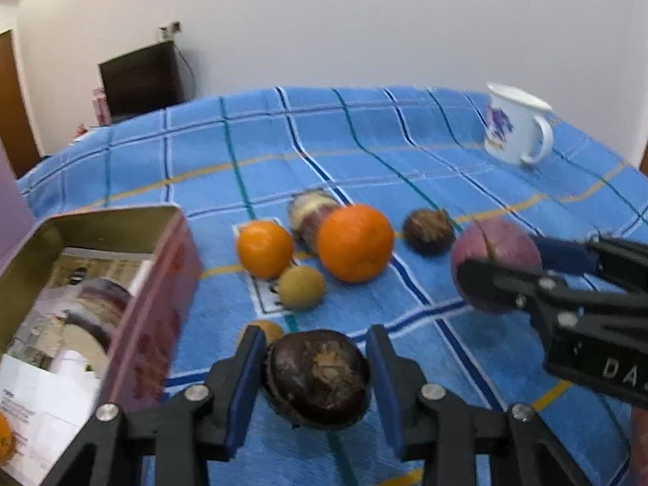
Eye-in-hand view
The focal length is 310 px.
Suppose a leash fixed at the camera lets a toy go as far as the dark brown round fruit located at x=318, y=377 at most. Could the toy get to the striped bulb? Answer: No
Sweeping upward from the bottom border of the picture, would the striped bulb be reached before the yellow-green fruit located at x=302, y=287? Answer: No
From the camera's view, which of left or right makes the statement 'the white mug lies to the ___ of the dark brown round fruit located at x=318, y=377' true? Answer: Right
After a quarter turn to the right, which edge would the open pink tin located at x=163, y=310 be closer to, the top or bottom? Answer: Top
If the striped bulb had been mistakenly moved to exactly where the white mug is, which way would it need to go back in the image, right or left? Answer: Left
